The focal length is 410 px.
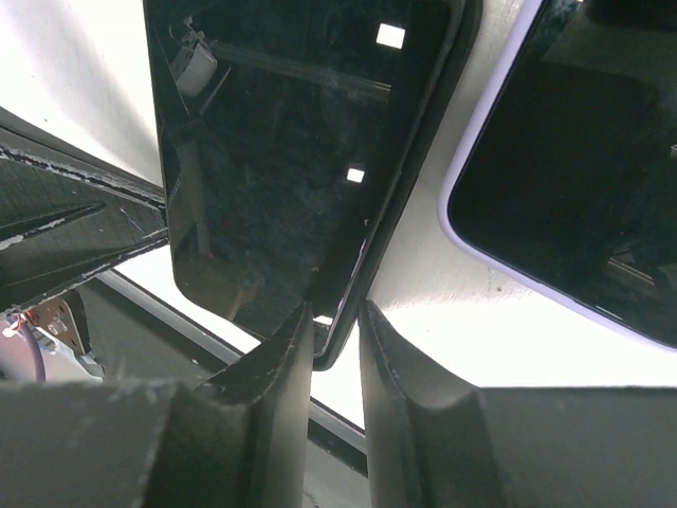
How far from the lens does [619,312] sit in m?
0.10

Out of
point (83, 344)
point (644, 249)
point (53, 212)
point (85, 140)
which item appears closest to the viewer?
point (644, 249)

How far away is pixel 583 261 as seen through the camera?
95mm

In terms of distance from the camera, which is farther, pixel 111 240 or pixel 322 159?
pixel 111 240

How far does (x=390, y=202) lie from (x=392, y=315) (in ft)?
0.17

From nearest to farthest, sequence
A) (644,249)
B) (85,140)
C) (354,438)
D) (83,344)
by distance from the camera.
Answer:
1. (644,249)
2. (85,140)
3. (354,438)
4. (83,344)

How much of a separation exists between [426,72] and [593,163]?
1.56 inches

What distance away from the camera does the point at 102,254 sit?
153 mm

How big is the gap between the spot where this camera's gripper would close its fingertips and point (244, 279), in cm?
3.7

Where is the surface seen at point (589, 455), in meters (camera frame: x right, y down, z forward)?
(0.019, 0.015, 0.030)

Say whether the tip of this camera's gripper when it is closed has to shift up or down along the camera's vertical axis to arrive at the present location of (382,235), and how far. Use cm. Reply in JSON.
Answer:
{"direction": "up", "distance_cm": 2.5}

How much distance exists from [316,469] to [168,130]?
20.0 cm

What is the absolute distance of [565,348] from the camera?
12.1 centimetres

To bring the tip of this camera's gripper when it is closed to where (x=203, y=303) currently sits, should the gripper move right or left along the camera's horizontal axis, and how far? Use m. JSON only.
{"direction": "left", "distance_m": 0.056}

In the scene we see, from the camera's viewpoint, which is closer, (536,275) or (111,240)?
(536,275)

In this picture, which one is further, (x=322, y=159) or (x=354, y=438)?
(x=354, y=438)

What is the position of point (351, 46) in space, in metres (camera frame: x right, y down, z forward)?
(0.003, -0.048, 0.092)

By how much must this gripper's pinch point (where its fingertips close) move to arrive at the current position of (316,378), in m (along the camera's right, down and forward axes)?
(-0.009, 0.038, 0.045)

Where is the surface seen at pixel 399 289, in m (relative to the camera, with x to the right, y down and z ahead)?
(0.020, 0.010, 0.140)

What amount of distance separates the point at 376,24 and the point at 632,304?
0.09 meters

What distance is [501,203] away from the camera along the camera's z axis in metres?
0.10

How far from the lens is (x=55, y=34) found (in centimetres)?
15.6

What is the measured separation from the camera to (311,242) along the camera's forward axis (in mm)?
132

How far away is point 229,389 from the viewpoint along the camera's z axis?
7.2 cm

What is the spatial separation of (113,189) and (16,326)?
0.32 meters

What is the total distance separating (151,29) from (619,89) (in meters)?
0.11

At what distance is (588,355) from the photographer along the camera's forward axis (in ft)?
0.39
